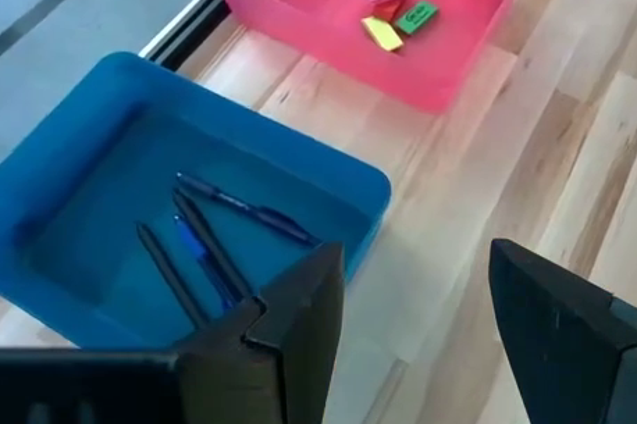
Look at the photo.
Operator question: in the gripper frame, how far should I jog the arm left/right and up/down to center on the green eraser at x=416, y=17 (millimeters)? 21 mm to the right, 58 mm up
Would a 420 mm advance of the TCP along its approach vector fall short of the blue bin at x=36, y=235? no
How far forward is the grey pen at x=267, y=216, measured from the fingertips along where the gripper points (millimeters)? roughly 237 mm
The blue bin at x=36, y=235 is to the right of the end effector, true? no
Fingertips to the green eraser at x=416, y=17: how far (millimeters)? roughly 384 mm
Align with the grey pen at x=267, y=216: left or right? left
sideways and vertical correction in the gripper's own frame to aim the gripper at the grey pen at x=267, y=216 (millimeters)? 105 mm to the left, 94 mm down
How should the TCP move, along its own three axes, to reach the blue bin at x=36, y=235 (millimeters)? 289 mm to the left, 105 mm down, 223 mm forward
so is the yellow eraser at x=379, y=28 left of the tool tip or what yes
